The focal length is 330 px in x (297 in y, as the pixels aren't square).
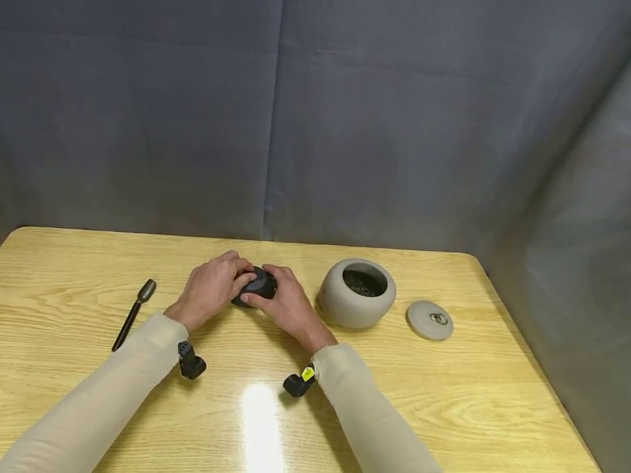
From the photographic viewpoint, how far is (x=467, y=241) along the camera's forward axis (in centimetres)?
74.7

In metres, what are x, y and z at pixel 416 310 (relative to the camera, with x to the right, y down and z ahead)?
(0.183, 0.150, 0.636)

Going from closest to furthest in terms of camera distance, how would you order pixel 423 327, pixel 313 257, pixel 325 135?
pixel 325 135 → pixel 423 327 → pixel 313 257

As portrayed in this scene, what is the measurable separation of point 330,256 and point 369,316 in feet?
0.602

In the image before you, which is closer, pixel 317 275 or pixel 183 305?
pixel 183 305

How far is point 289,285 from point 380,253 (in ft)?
0.912

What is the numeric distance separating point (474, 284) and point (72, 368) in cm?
75.5

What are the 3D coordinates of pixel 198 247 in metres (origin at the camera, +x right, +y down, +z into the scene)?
(-0.249, 0.027, 0.676)

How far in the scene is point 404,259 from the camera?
74.2 centimetres

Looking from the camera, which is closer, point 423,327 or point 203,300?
point 203,300

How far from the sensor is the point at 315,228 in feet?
2.267

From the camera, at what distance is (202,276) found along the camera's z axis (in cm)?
47.4

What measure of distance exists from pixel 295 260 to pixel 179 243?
249mm

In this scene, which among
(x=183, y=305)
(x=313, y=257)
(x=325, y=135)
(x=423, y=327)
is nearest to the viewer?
(x=183, y=305)

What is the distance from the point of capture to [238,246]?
27.35 inches

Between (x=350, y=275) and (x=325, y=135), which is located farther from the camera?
(x=350, y=275)

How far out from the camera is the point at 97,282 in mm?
548

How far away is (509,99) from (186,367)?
2.046 ft

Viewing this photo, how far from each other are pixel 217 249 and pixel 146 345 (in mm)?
344

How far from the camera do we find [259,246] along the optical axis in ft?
2.288

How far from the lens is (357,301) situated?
528 mm

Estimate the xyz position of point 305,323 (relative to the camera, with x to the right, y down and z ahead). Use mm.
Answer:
(-15, 142, 487)

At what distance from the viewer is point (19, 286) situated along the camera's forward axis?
1.669 ft
